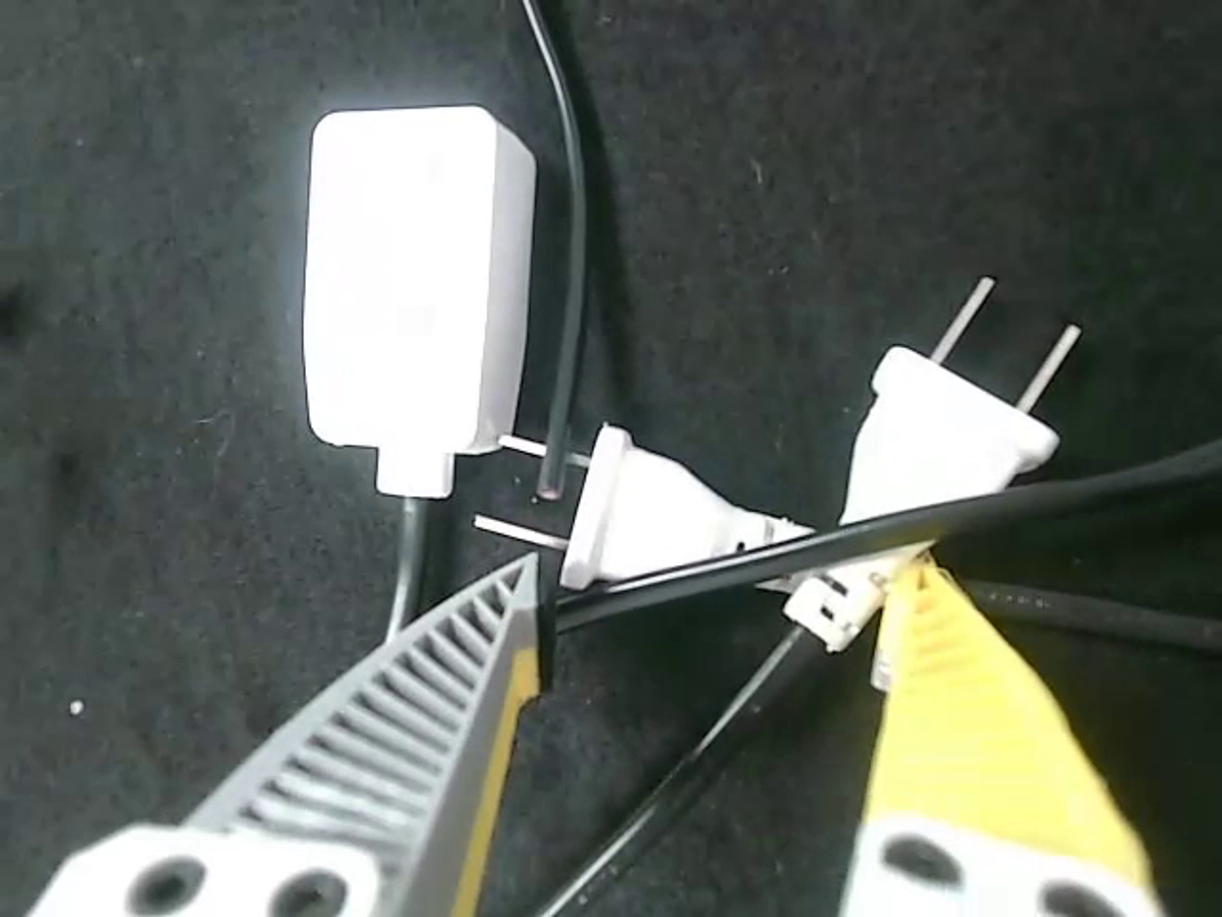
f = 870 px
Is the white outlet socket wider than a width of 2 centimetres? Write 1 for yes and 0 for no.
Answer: 1
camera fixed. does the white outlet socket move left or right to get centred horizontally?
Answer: Right.
